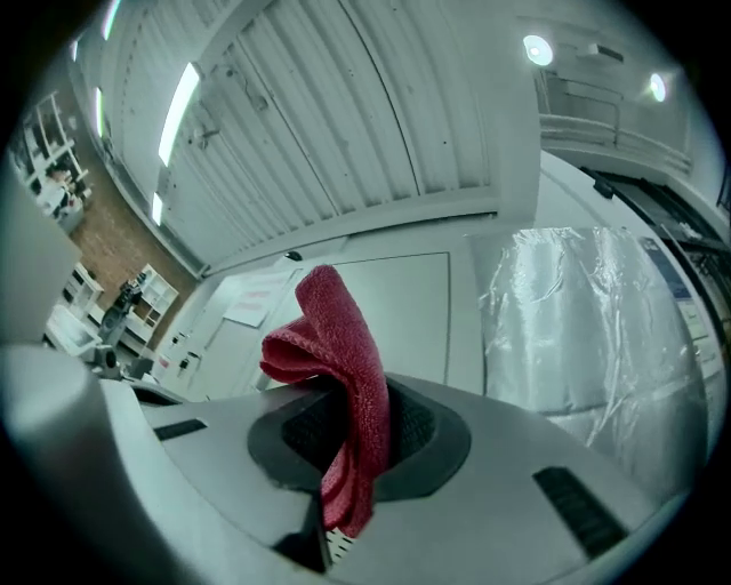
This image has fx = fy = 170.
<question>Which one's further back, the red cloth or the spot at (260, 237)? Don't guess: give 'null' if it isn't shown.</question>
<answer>the spot at (260, 237)</answer>
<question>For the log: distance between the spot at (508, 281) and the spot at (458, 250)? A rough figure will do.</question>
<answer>around 108 mm</answer>
